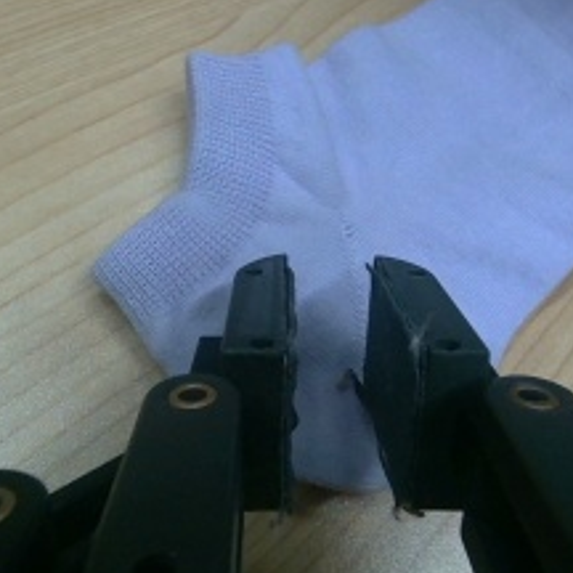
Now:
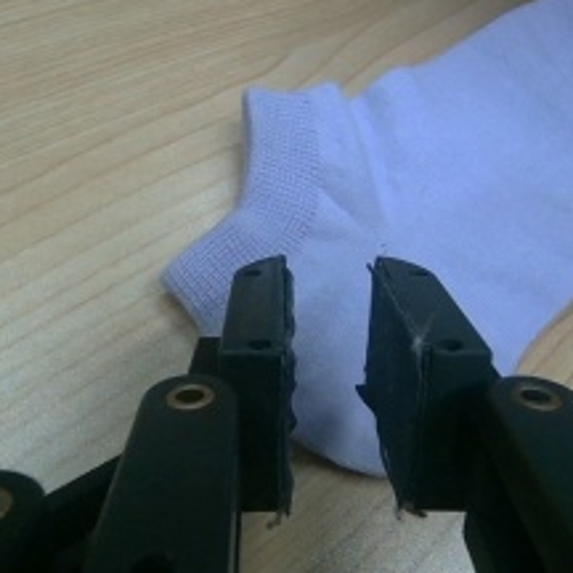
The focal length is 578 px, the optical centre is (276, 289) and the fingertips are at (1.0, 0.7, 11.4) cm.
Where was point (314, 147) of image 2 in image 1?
[267, 117]
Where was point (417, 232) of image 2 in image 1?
[388, 210]
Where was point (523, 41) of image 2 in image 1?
out of view
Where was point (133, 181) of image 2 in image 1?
[62, 163]
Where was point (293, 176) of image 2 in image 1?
[243, 151]
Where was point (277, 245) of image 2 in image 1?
[225, 231]
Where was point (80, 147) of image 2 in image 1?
[1, 126]
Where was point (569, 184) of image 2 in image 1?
[555, 149]
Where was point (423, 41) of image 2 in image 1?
out of view
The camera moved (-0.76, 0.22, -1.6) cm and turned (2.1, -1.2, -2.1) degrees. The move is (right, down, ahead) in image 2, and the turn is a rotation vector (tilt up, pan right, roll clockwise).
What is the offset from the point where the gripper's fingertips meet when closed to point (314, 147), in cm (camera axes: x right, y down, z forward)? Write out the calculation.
Match in image 1: (267, 117)
Lens distortion: small
Without the rotation = (267, 117) rotated by (-2.1, 1.2, 2.1) degrees = (285, 140)
Parallax in x = 285 - 314 = -29 px
Pixels from centre = 285 - 276 = 9 px
Depth = (focal length * move right - pixels from centre * move ahead) / parallax = (578 * (-0.76) - 9 * (-1.6)) / (-29) = (-439.28 - (-14.4)) / (-29) = -424.88 / (-29) = 14.7 cm
Right of the camera = (x - centre x) * depth / focal length = (314 - 276) * 14.7 / 578 = 1.0 cm
Down from the camera = (y - centre y) * depth / focal length = (147 - 289) * 14.7 / 578 = -3.6 cm
From the fingertips = (right, down, depth) - fingertips = (1.0, -3.6, 14.7) - (1.0, 0.7, 11.4) = (0.0, -4.3, 3.3) cm
Between the fingers? no
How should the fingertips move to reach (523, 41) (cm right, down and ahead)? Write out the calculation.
Match in image 1: out of view, so can't triangulate
Depth by eye ≈ 18.4 cm
Right of the camera ≈ 8.0 cm
Down from the camera ≈ -8.0 cm
From the fingertips = (right, down, depth) - fingertips = (8.0, -8.0, 18.4) - (1.0, 0.7, 11.4) = (7.0, -8.7, 7.0) cm
Between the fingers? no
